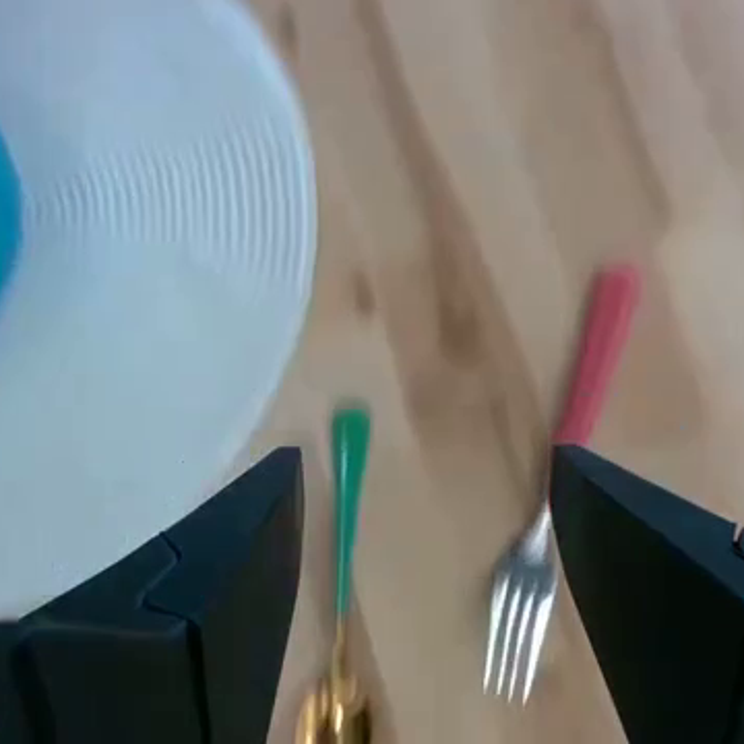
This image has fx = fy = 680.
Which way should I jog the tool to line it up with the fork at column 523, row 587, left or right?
right

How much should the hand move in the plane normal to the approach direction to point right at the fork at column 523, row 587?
right 5.3 cm and down 13.8 cm

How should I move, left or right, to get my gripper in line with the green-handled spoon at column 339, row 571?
left

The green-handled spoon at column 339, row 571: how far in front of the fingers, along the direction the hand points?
about 15.7 cm

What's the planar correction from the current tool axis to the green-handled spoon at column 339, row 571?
left 2.9 cm and down 13.7 cm

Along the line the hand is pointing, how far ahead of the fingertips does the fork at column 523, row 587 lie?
about 14.7 cm

